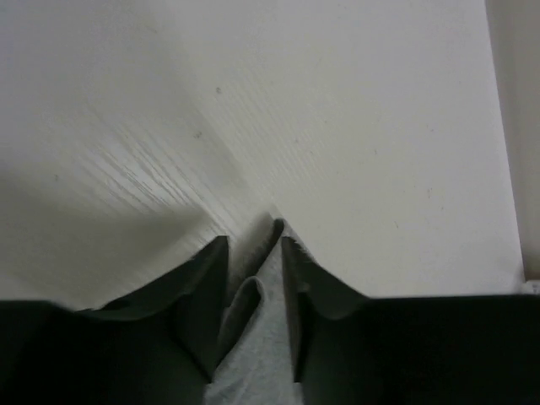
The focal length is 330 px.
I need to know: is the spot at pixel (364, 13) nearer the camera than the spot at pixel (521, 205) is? Yes.
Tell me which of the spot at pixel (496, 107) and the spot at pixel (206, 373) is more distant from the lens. The spot at pixel (496, 107).
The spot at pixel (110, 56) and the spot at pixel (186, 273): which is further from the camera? The spot at pixel (110, 56).
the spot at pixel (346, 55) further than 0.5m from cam No.
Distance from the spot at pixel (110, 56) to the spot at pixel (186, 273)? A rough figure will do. 0.09m.
